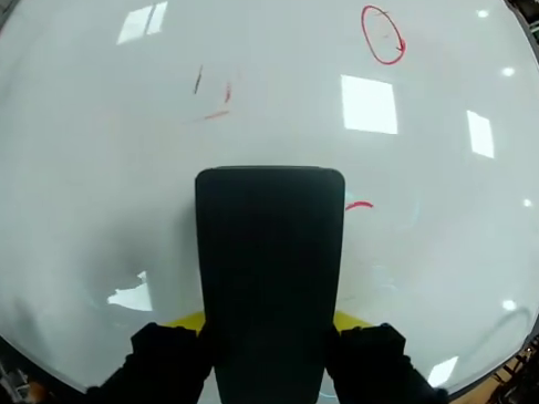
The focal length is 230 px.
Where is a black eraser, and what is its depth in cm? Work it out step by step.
Position in the image: (270, 282)
Edge pixels: (201, 287), (337, 287)
Span in pixels = 337 − 201 = 136 px
Real span ≈ 4.9 cm
Depth = focal length × real span / span in pixels = 230 × 4.9 / 136 = 8.3 cm
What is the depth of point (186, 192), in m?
0.10
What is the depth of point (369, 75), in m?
0.10
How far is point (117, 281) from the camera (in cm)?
11.0
